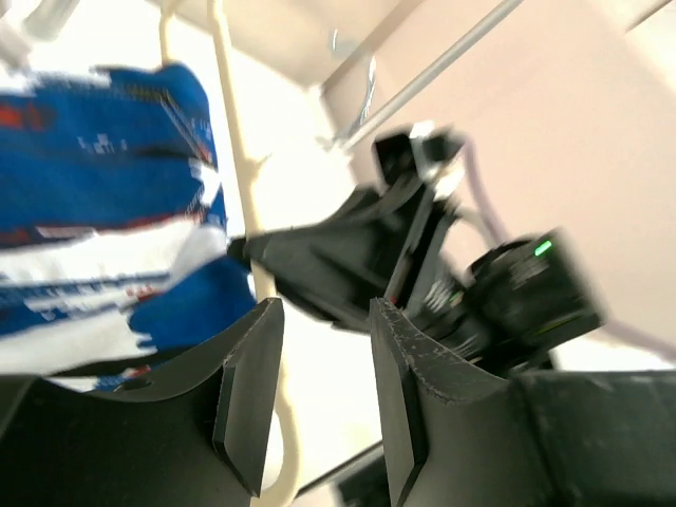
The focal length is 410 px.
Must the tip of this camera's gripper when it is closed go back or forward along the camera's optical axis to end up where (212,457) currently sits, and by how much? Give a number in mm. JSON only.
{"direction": "back", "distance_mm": 78}

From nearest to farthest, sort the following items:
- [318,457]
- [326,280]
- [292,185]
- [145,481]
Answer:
[145,481], [326,280], [318,457], [292,185]

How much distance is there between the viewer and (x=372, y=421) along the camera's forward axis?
551 mm

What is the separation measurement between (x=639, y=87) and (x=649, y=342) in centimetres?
37.1

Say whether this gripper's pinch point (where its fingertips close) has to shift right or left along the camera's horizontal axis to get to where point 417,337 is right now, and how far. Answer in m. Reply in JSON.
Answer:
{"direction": "right", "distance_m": 0.025}

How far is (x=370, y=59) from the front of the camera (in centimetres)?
88.4

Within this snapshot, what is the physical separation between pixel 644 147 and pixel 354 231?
56.8 centimetres

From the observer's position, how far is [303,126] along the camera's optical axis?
842 millimetres

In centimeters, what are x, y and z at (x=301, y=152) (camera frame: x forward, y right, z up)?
(77.7, -7.4, 20.1)

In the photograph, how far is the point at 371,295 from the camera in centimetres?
24.4

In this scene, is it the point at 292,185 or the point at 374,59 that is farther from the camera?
the point at 374,59

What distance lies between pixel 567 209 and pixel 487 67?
299mm

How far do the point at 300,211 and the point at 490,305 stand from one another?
1.438 feet

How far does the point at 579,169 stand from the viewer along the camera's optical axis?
0.65 m

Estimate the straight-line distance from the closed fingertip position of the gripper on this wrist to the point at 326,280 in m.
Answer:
0.09

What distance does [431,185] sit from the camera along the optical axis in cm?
27.1

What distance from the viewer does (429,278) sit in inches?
10.16

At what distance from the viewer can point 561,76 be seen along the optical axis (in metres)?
0.67

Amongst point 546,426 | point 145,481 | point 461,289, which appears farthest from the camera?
point 461,289

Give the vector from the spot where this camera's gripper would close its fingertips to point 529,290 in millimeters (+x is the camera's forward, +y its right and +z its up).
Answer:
(115, 127, -4)

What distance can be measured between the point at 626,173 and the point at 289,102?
0.61 metres

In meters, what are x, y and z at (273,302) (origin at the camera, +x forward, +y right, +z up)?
(0.135, -0.022, -0.014)

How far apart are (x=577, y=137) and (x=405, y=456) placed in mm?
718

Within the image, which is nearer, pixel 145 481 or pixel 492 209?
pixel 145 481

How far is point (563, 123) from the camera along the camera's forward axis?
66.4cm

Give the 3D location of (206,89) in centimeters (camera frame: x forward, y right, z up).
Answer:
(64.1, -21.0, 26.6)
